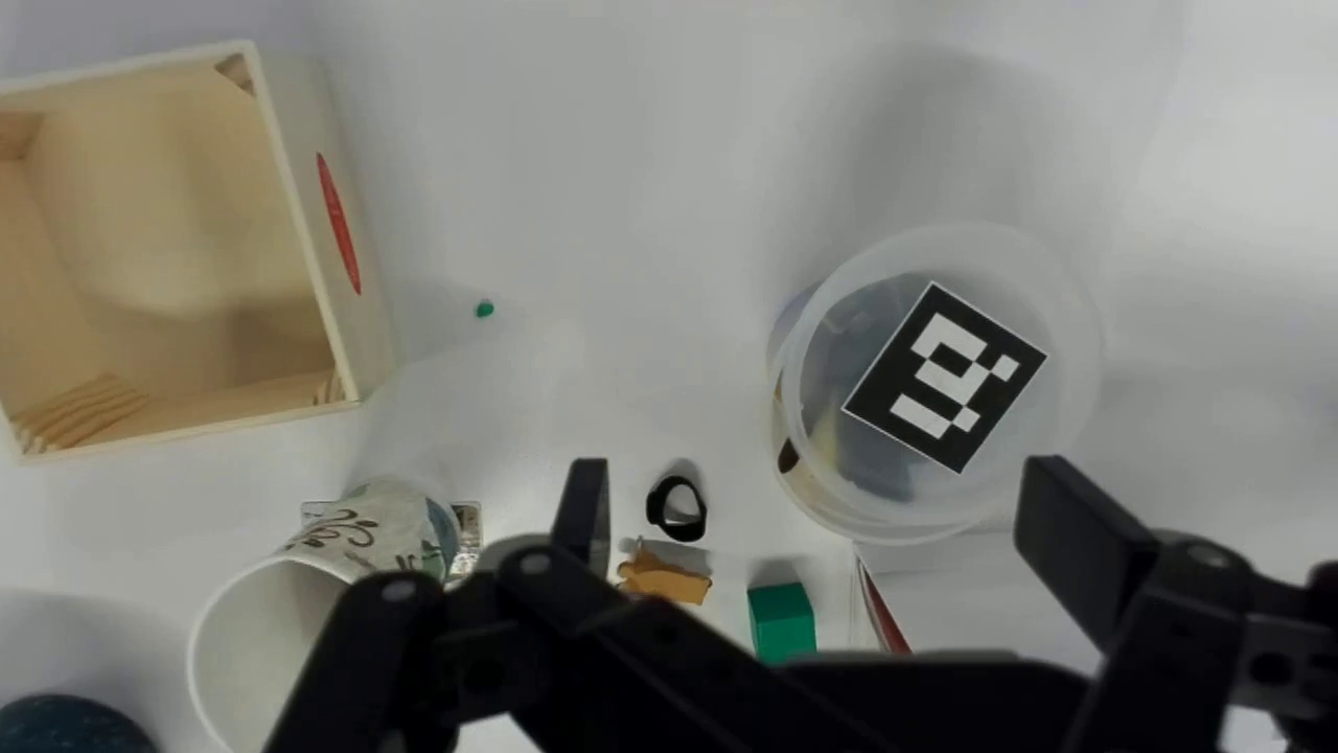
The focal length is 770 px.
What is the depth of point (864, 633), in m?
0.390
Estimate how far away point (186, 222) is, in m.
0.328
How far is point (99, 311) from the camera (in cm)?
33.6
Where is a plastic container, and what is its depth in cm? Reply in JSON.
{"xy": [861, 482], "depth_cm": 31.2}
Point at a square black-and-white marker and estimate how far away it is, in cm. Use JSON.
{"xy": [954, 367], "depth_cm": 28.6}
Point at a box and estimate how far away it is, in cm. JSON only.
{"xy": [197, 322], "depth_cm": 34.1}
